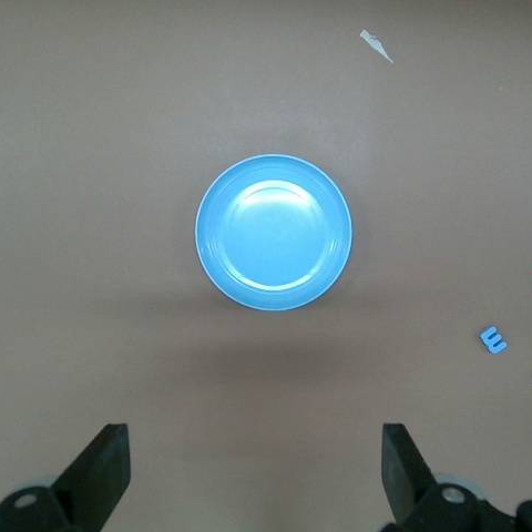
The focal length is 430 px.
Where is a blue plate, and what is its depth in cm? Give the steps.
Pixel: (274, 222)
Opposite edges: (273, 154), (273, 309)
Apparent size = 309 - 154 = 155 px
Actual size ≈ 19.7 cm
Distance = focal length * actual size / apparent size = 430 * 19.7 / 155 = 54.7 cm
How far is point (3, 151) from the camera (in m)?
0.54
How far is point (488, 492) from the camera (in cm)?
62.7
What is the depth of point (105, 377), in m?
0.59
